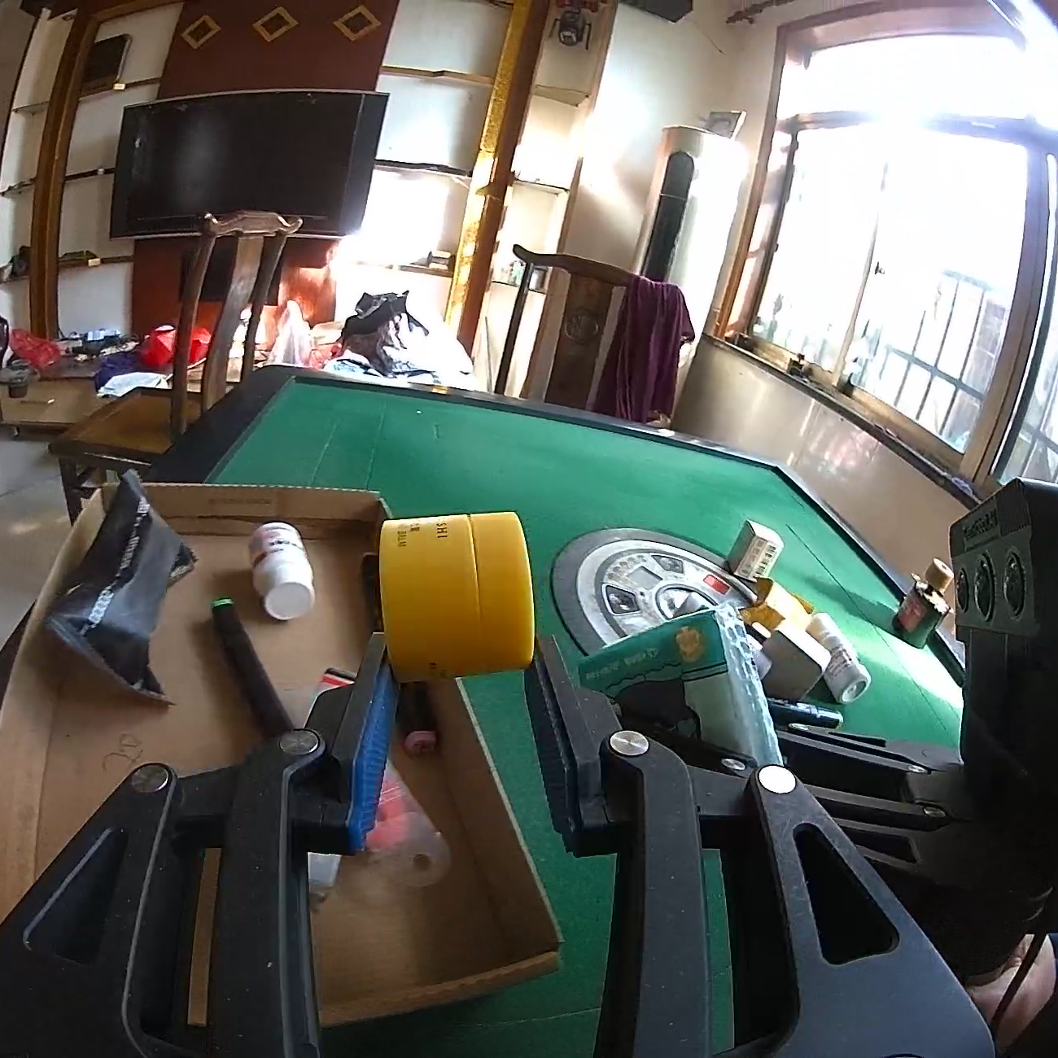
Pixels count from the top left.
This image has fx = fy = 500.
At which pixel can you see a bottle, and how far away, in cm? Format: JSON
=> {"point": [280, 570], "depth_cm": 25.3}
Locate a cardboard tray with one point. Format: JSON
=> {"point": [59, 732]}
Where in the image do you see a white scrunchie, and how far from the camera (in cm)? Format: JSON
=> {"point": null, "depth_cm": null}
Find any pouch. Give the pixel, then the depth in cm. Format: JSON
=> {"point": [116, 585], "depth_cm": 18.2}
